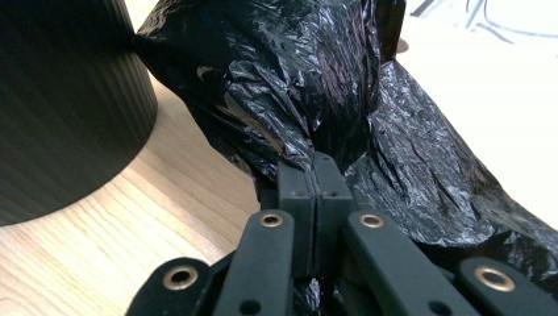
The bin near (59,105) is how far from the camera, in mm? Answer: The camera is 166 mm from the bin near (59,105).
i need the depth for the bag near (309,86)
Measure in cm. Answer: 10.9 cm or so.
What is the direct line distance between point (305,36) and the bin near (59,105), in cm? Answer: Around 14.8 cm.
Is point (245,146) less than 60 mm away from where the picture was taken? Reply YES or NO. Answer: NO
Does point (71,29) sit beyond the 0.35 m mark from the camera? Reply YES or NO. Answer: NO
